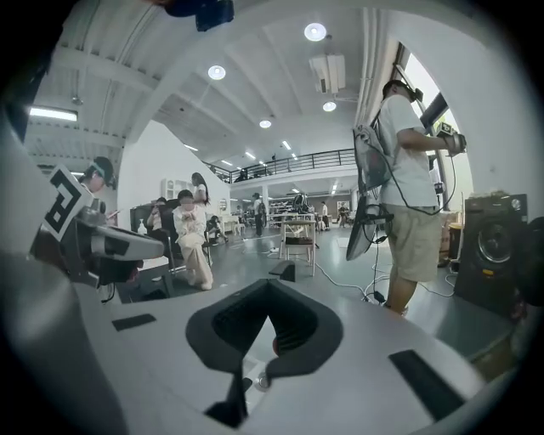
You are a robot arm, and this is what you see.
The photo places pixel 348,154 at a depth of 4.44 m.
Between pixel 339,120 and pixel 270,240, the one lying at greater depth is pixel 339,120.
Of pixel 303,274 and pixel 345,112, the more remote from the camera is pixel 345,112.
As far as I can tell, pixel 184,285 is 1.27 m from the camera.
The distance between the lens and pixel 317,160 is 5.08 m.
